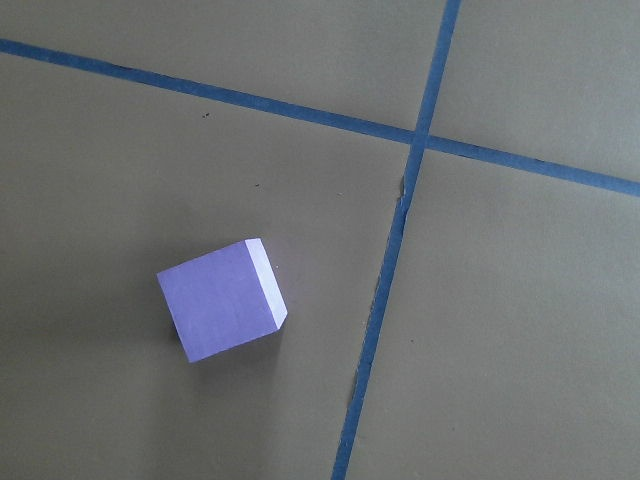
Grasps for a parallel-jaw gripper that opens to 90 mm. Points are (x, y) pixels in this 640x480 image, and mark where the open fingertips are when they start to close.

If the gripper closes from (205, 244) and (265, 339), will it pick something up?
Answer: Yes

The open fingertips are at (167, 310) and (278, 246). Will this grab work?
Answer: Yes

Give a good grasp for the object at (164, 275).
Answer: [[205, 239], [262, 346]]

